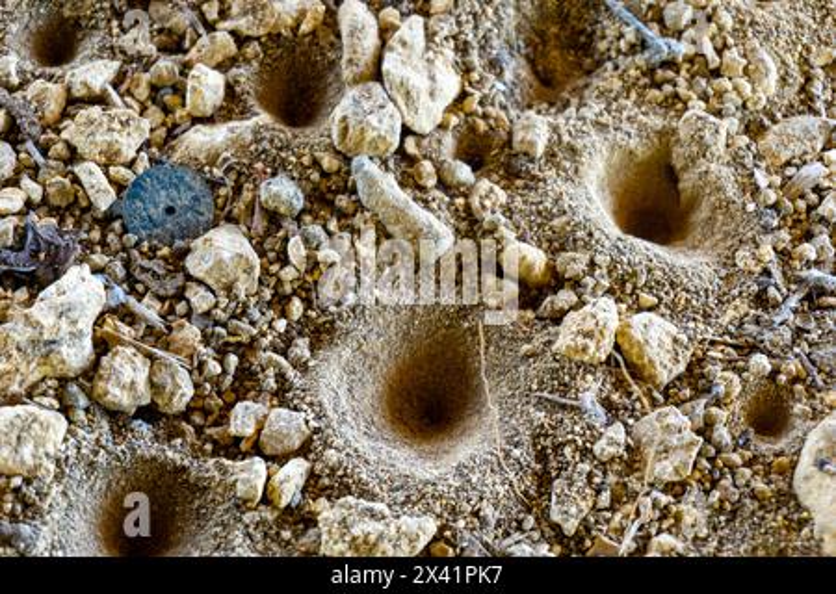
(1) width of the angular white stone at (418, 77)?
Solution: 1.5 centimeters
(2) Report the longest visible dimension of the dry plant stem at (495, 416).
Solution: 3.9 centimeters
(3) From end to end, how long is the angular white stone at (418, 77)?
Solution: 2.5 centimeters
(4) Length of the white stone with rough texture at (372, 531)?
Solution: 2.2 centimeters
